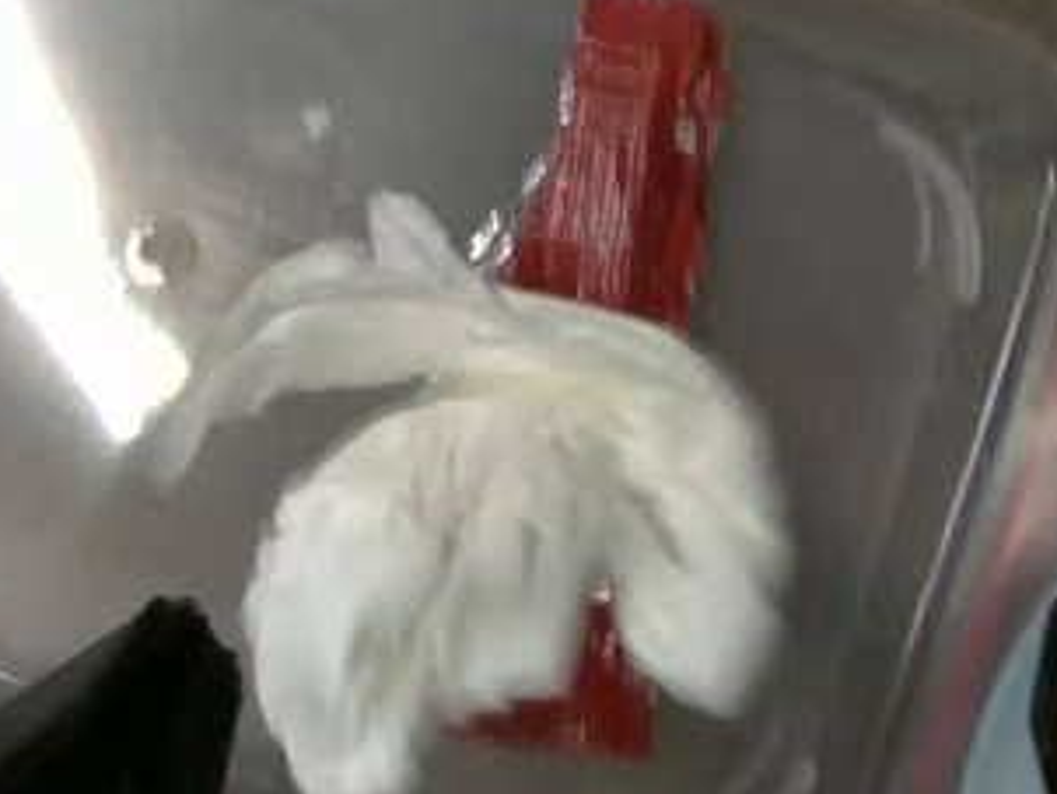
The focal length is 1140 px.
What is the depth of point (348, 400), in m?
0.206
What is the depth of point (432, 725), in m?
0.195
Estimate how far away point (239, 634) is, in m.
0.199
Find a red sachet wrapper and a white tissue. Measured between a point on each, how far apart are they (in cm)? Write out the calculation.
Red sachet wrapper: pixel (607, 250), depth ≈ 19.7 cm
White tissue: pixel (568, 473), depth ≈ 18.9 cm
Gap across the image ≈ 3.8 cm
Depth gap = 19.7 - 18.9 = 0.8 cm
Distance = √(gap across the image² + depth gap²) = √(3.8² + 0.8²) = 3.9 cm
